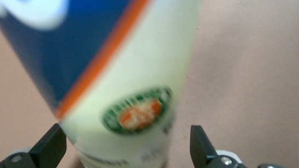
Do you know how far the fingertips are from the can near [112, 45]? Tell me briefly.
The can near [112, 45] sits 4.8 in from the gripper's fingertips.
